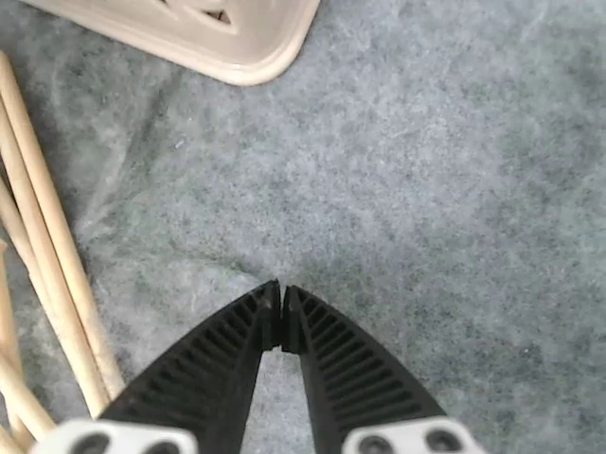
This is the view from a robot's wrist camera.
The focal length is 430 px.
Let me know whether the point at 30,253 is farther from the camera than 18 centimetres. Nope.
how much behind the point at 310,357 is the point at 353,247 3.5 centimetres.
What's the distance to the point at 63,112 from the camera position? 14.5 centimetres.
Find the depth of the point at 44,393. 13.8 centimetres.
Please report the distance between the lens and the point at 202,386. 8.7 centimetres.
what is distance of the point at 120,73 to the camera 14.4 centimetres.
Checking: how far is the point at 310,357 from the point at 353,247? 4.5 centimetres.
